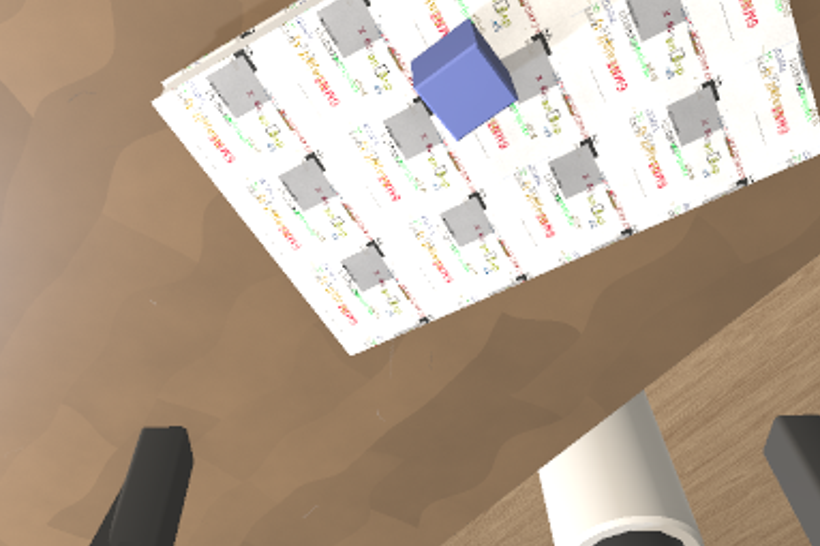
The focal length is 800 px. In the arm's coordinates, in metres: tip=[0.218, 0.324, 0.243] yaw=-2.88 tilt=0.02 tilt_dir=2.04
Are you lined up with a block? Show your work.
Block: at (463, 80)
Where the gripper would land: (417, 31)
Offset right in the image ≈ 0.015 m
Offset up in the image ≈ -0.008 m
Image right, in the arm's axes = (cos(yaw), sin(yaw)) = (cos(-2.88), sin(-2.88)) = (-0.966, -0.259)
Image up, in the arm's axes = (-sin(yaw), cos(yaw)) = (0.259, -0.966)
Move = offset right × image right + offset up × image up = 0.015 × (-0.966, -0.259) + (-0.008) × (0.259, -0.966) = (-0.017, 0.004) m
New position = tip + move = (0.218, 0.324) + (-0.017, 0.004) = (0.201, 0.328) m
Length of the move = √((-0.017)² + 0.004²) = 0.017 m
Lined up (within 0.02 m)? 0.017 < 0.02, so yes
